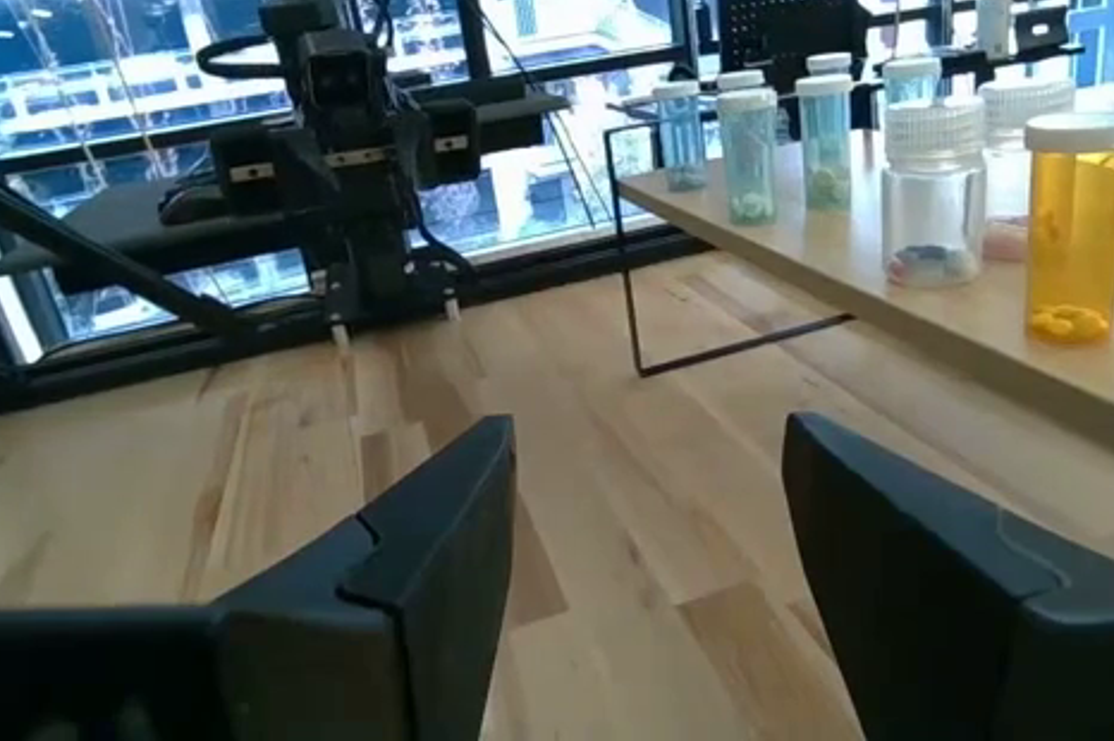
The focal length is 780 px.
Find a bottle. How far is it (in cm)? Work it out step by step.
Location: (1081, 144)
Edges: (1081, 113), (1081, 343)
Size in pixels = 343 − 113 = 230 px
Physical size ≈ 6.3 cm
Depth = focal length × physical size ÷ size in pixels = 780 × 6.3 ÷ 230 = 21.4 cm
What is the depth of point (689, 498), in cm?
42.7
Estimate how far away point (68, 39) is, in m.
3.138
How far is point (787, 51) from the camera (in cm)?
249.6
